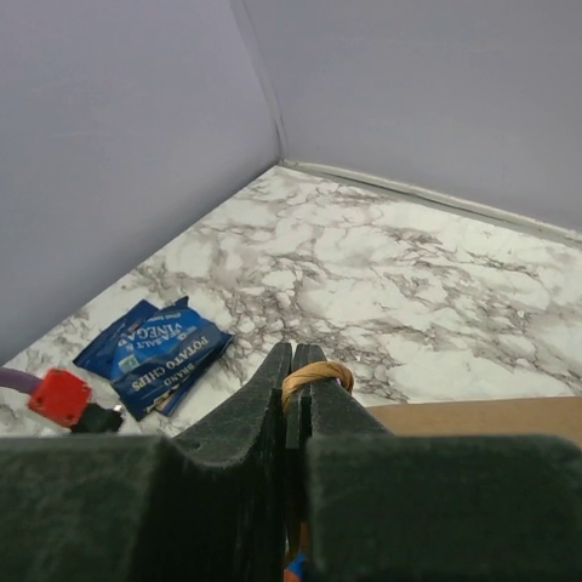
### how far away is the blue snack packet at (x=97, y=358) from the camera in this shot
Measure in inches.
Roughly 25.9 inches from the viewpoint.

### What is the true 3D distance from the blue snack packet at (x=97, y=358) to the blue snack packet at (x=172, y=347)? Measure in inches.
5.5 inches

